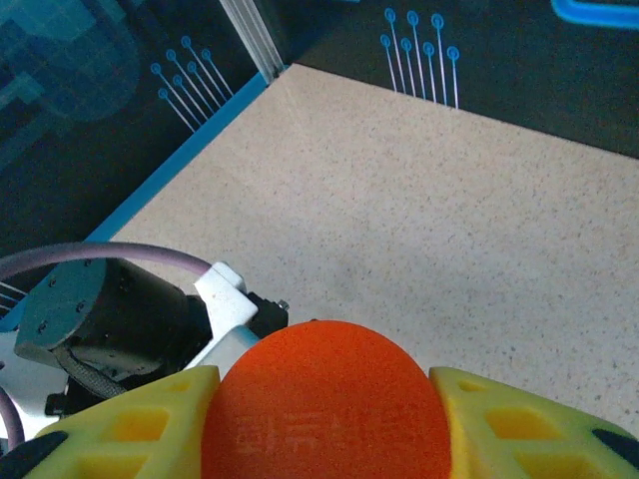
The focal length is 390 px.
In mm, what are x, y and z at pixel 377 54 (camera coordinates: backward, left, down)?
(-584, -86, -284)

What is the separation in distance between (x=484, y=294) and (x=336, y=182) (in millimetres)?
257

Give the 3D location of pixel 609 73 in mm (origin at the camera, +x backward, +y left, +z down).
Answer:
(-373, -279, -164)

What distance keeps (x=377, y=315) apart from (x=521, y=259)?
0.162 m

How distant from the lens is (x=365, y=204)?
20.44 inches

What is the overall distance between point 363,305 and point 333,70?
45.7 centimetres

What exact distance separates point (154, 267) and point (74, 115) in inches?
11.23

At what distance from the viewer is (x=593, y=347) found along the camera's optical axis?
1.125ft

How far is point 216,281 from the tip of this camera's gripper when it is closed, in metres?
0.087

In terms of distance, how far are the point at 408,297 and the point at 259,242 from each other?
0.747ft

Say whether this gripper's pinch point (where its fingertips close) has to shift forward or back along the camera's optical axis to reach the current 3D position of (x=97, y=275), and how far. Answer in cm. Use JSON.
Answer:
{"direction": "forward", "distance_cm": 9.5}

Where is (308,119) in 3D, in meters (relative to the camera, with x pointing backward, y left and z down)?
(-0.661, 0.022, -0.210)

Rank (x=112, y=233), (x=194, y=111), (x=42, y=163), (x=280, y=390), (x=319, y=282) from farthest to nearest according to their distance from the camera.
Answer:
(x=194, y=111) → (x=112, y=233) → (x=42, y=163) → (x=319, y=282) → (x=280, y=390)

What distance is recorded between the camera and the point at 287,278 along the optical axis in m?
0.501

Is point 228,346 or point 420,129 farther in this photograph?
point 420,129

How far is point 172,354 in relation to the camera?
0.219 metres

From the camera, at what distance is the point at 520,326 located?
0.373 metres

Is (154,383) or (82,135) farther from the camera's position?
(82,135)

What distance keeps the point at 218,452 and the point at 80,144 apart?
2.389ft

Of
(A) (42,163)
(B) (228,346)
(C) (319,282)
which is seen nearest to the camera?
(B) (228,346)

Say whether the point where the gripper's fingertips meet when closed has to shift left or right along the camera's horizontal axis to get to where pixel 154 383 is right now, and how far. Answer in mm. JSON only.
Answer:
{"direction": "left", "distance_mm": 36}

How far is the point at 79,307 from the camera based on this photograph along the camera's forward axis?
0.603ft

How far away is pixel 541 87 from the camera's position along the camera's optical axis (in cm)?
43.4

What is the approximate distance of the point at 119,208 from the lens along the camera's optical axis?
0.734 meters

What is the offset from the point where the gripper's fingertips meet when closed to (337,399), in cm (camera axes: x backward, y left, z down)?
(1.8, -0.2, -0.4)

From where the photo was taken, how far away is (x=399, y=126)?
574 mm

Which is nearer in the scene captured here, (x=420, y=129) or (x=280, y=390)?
(x=280, y=390)
